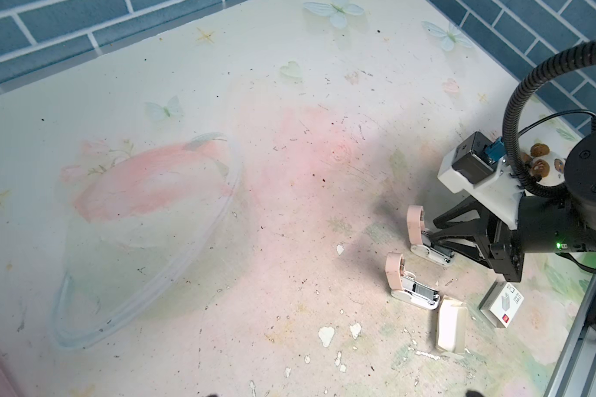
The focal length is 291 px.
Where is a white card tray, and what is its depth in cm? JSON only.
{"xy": [451, 329], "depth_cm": 36.9}
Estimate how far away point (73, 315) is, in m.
0.28
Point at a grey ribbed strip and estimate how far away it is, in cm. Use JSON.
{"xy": [424, 290], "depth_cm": 36.5}
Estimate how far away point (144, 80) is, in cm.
39.7
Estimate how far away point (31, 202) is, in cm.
31.2
